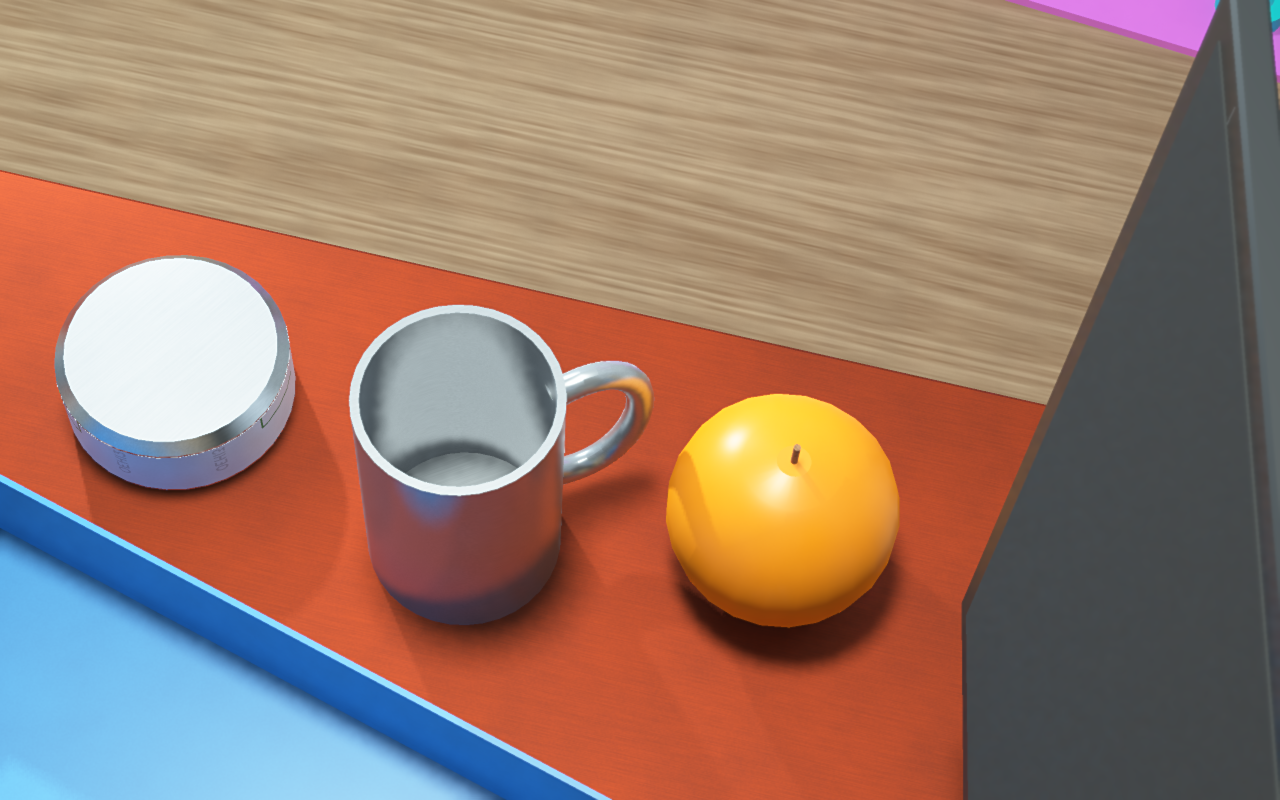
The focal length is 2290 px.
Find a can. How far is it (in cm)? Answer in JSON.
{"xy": [176, 372], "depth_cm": 83.0}
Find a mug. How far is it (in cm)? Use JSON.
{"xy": [472, 430], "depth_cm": 83.9}
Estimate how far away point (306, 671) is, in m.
0.788
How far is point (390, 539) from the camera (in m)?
0.783
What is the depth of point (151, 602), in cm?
81.3
